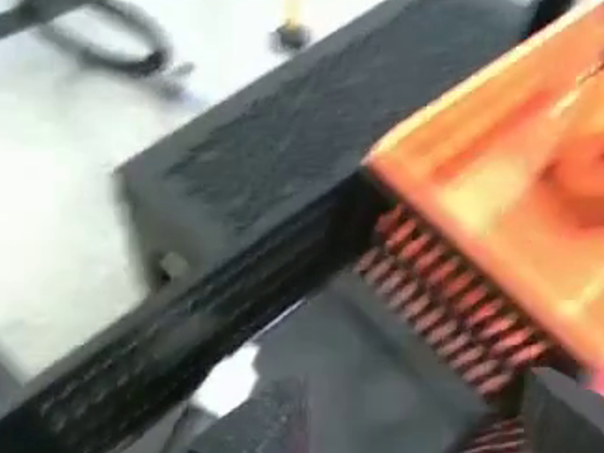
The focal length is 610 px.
What's the depth to the black rack at (297, 332)? Answer in a sentence. Answer: The camera's distance to the black rack at (297, 332) comes out to 0.234 metres.
How far is the black rack at (297, 332) displaced sideways from the gripper fingers? Use a full sentence. Answer: Relative to the jaws, the side-to-side position of the black rack at (297, 332) is 0.034 metres left.
